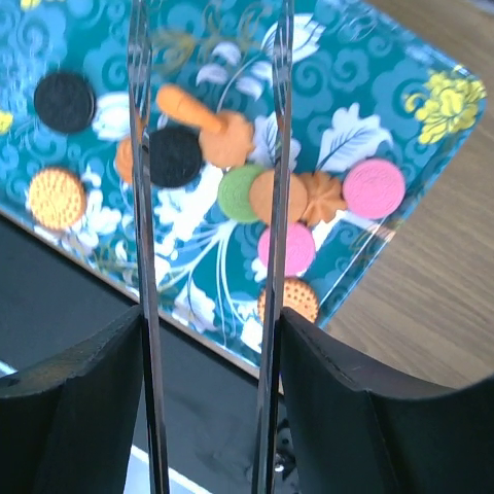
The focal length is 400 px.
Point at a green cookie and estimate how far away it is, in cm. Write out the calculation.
Pixel: (236, 182)
Opposite edges: (236, 221), (243, 166)
Size in pixels = sqrt((243 - 236)^2 + (221 - 166)^2) = 55 px
Actual size: about 4.2 cm
Distance from the camera = focal length * actual size / size in pixels = 400 * 4.2 / 55 = 30.5 cm
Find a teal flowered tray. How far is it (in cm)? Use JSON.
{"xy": [378, 93], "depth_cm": 28.1}
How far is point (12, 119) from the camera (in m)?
0.317
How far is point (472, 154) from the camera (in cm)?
28.8
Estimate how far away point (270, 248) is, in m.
0.320
